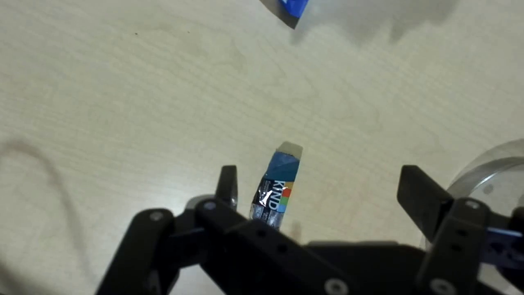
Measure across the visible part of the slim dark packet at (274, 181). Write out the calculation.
Actual size ≈ 3.4 cm
Edge pixels: (262, 177), (291, 188)
Size in pixels = √((291 - 262)² + (188 - 177)²) = 31 px
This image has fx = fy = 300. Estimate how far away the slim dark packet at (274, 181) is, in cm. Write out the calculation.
Distance = focal length × actual size / size in pixels = 300 × 3.4 / 31 = 32.9 cm
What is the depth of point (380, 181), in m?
0.348
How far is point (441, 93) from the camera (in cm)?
32.8
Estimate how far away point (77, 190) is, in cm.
33.6
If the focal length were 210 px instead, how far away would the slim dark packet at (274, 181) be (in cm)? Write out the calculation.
Distance = focal length × actual size / size in pixels = 210 × 3.4 / 31 = 23.0 cm
